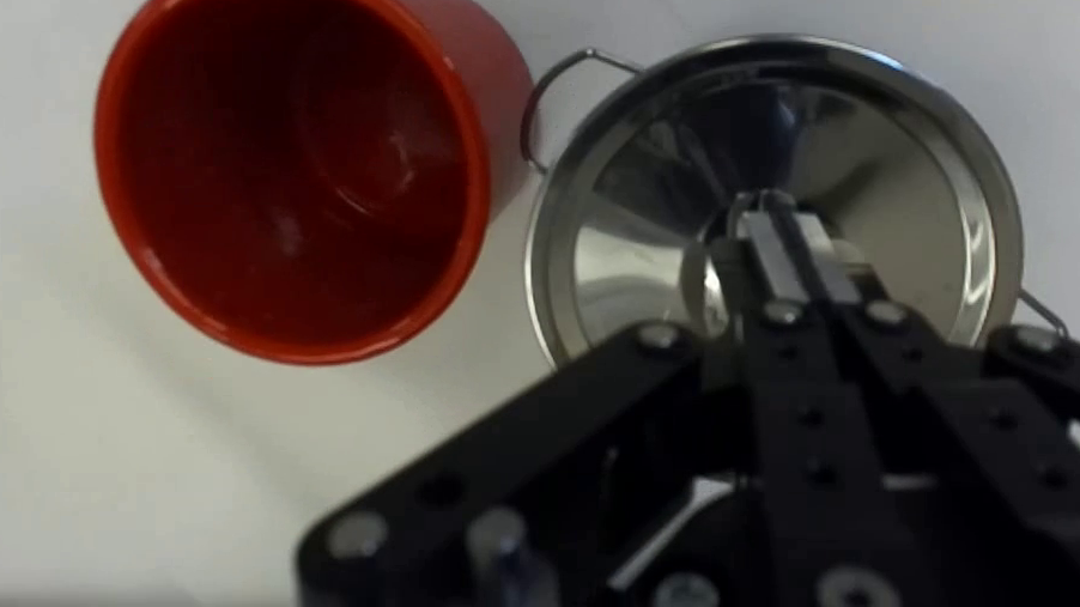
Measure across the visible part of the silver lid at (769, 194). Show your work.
Physical span ≈ 9.6 cm
Edge pixels: (531, 207), (1011, 182)
Apparent span = √((1011 - 531)² + (207 - 182)²) = 481 px
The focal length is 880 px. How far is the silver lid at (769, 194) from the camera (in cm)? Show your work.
Distance = focal length × physical span / apparent span = 880 × 9.6 / 481 = 17.6 cm
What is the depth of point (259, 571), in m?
0.322
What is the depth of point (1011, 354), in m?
0.120
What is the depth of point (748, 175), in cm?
18.0
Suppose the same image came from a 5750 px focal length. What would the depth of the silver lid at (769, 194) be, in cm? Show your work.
Distance = focal length × physical span / apparent span = 5750 × 9.6 / 481 = 114.8 cm
